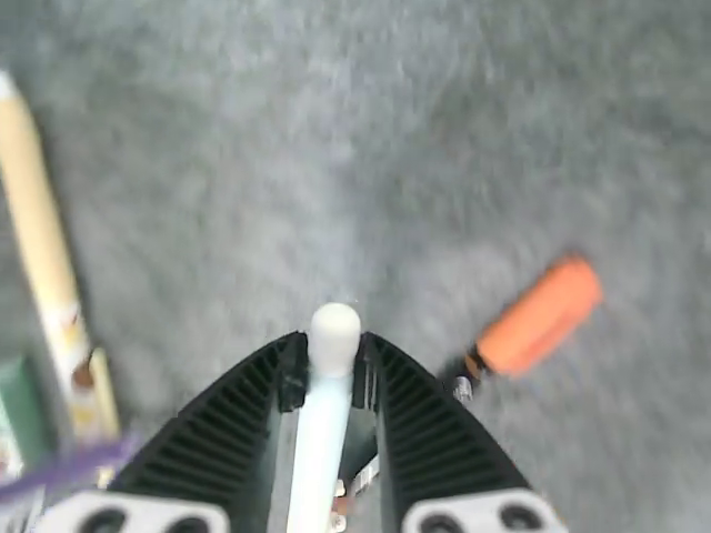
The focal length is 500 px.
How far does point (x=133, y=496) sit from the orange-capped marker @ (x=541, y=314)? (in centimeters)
11.9 centimeters

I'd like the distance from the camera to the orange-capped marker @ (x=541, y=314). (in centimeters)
15.3 centimeters

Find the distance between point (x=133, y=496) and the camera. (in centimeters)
7.5 centimeters

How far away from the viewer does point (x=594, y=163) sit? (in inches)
5.8 inches

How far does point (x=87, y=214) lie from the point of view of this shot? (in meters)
0.153 meters

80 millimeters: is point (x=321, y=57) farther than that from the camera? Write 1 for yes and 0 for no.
1

